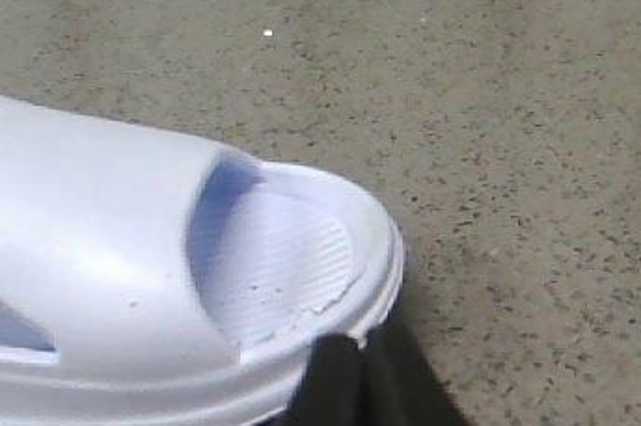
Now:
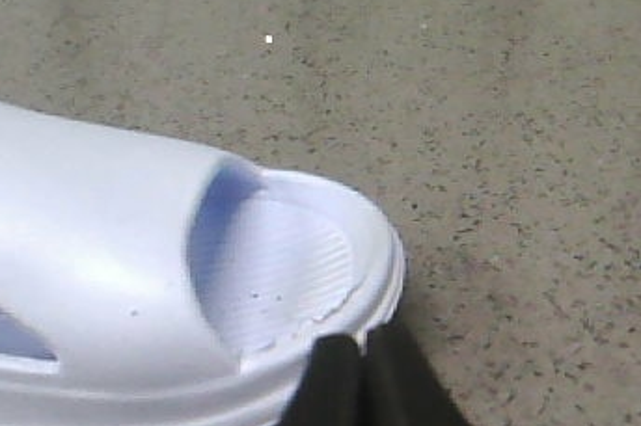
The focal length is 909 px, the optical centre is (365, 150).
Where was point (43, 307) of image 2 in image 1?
[42, 298]
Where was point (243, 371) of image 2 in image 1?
[242, 361]
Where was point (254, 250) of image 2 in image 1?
[253, 242]
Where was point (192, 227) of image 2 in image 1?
[191, 220]
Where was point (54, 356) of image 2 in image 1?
[53, 347]
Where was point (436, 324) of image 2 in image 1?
[436, 316]
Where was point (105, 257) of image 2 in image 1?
[104, 248]
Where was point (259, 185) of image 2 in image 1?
[259, 177]
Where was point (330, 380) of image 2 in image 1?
on the gripper
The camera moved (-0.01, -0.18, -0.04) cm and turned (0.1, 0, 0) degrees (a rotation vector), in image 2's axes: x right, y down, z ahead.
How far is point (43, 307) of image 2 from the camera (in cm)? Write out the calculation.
In image 1: (42, 298)
Lens distortion: small
Without the rotation = (42, 298) rotated by (-0.1, 0, 0) degrees = (42, 300)
Parallax in y = 300 − 307 = -7 px, too small to triangulate
Depth by eye ≈ 19.0 cm
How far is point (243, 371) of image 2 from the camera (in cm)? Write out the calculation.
In image 1: (242, 361)
Lens distortion: small
Without the rotation = (242, 361) rotated by (-0.1, 0, 0) degrees = (242, 363)
Parallax in y = 363 − 371 = -8 px, too small to triangulate
Depth by eye ≈ 19.2 cm
